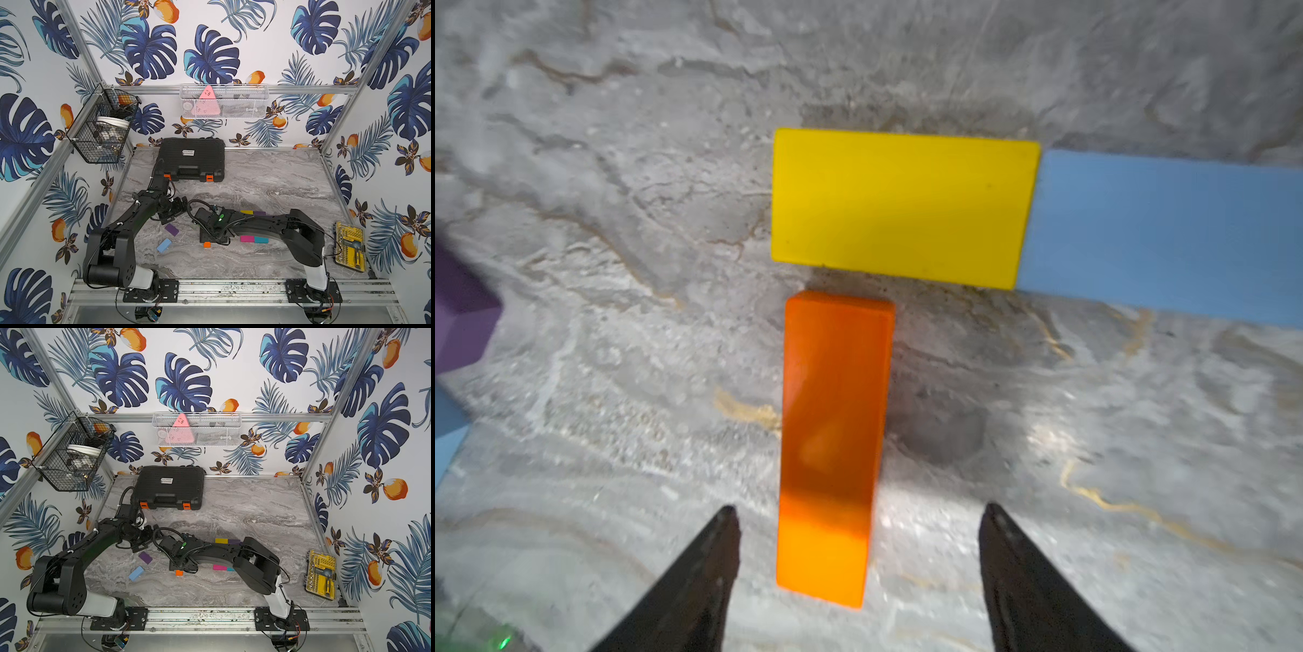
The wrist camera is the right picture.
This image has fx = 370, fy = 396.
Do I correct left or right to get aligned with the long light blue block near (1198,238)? I'm going with right.
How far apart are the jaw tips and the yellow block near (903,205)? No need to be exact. About 8 cm from the yellow block near (903,205).
